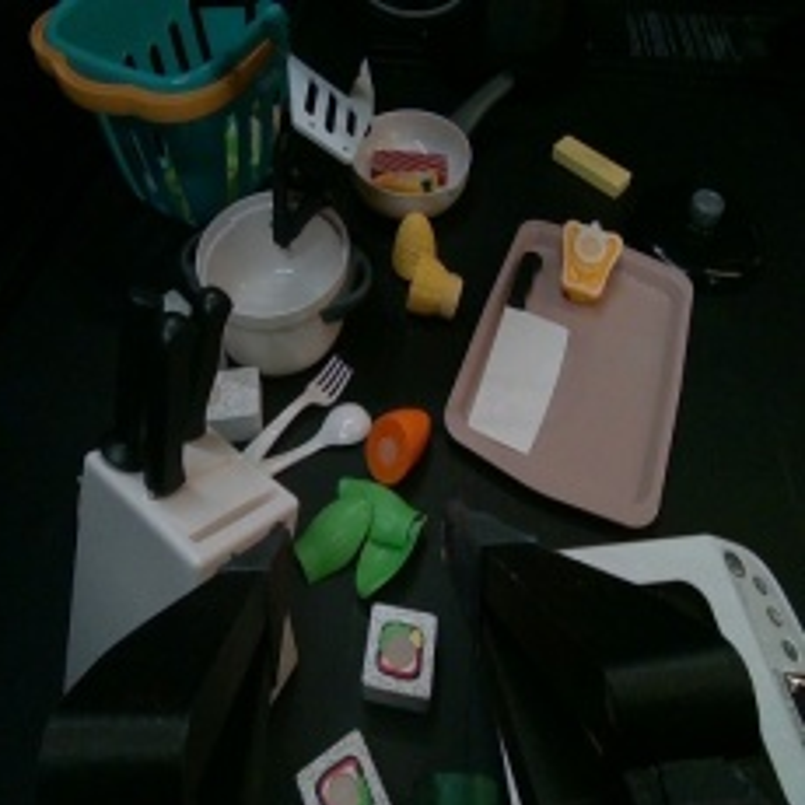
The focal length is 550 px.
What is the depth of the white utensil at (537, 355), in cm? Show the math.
Real size ≈ 5.6 cm
Endpoints: (496, 342), (562, 364)
Apparent size = √((562 - 496)² + (364 - 342)²) = 70 px
Distance from the camera = focal length × real size / apparent size = 550 × 5.6 / 70 = 44.0 cm
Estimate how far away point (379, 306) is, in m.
0.49
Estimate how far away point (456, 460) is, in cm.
42.1
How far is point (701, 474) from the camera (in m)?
0.41
